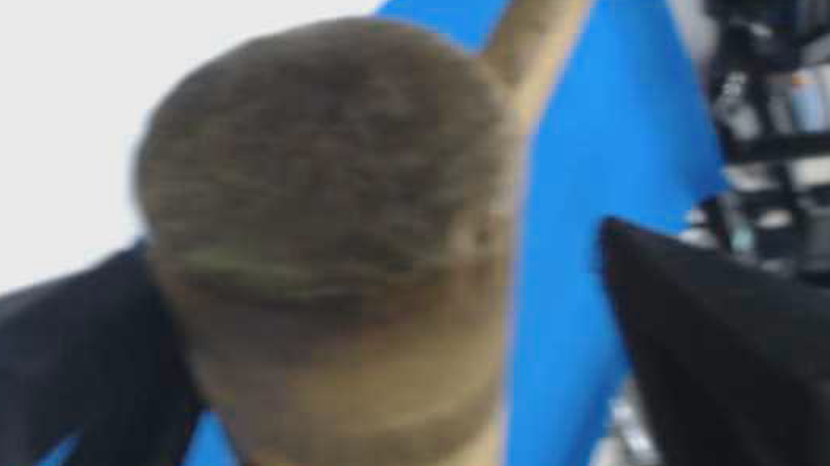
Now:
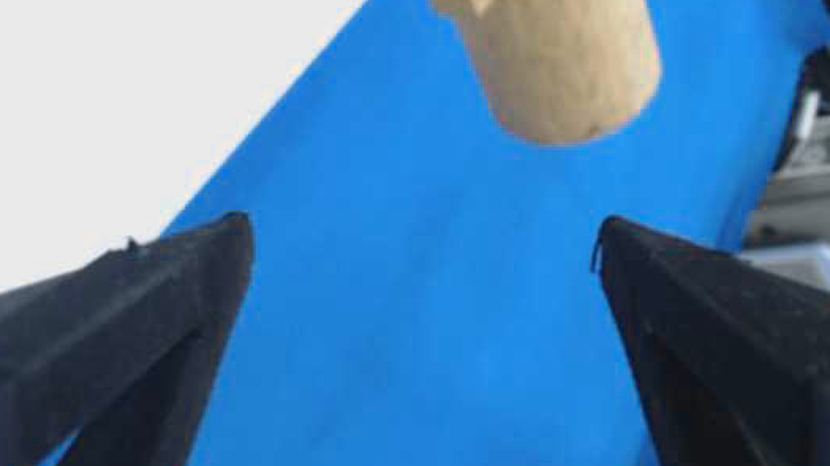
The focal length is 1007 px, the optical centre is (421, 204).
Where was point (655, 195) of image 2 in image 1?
[529, 350]
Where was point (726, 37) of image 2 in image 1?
[620, 181]
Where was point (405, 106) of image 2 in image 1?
hidden
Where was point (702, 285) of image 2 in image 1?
on the gripper
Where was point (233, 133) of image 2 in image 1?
hidden
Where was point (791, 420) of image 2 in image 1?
on the gripper
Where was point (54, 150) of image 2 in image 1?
out of view
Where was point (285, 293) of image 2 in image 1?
out of view
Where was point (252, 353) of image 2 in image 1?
out of view
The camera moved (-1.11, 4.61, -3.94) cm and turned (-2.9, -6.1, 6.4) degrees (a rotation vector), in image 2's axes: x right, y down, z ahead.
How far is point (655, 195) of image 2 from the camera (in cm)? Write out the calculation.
Same point in image 1: (529, 350)
Lens distortion: small
With the camera's turn undone = (529, 350) rotated by (2.9, 6.1, -6.4) degrees = (651, 281)
Shift in y = 281 - 195 = 86 px
Pixels from centre = 281 - 204 = 77 px
Depth = (focal length * move down - pixels from centre * move ahead) / shift = (1007 * 4.61 - 77 * (-3.94)) / 86 = (4642.27 - (-303.38)) / 86 = 4945.65 / 86 = 57.5 cm
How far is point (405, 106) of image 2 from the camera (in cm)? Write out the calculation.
Same point in image 1: hidden, so can't triangulate
Estimated depth ~ 42.0 cm
